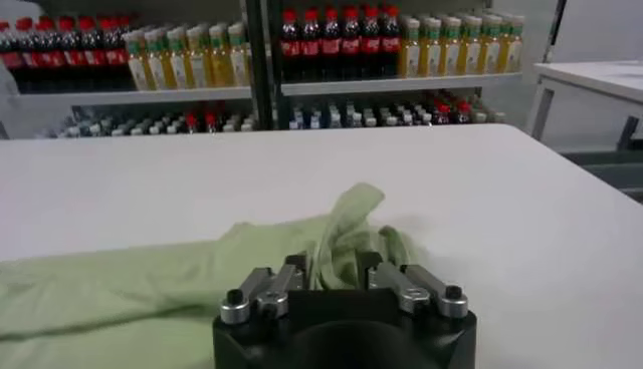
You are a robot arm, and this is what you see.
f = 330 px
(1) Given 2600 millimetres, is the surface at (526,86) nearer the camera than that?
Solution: Yep.
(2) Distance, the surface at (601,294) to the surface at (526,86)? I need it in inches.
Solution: Approx. 52.7 inches.
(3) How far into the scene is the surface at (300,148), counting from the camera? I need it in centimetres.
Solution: Approx. 48.7 centimetres.
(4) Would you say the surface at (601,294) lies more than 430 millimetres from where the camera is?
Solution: Nope.
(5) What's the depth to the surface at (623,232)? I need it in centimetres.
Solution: Approx. 29.9 centimetres.
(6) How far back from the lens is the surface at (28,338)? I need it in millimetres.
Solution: Approx. 224 millimetres.
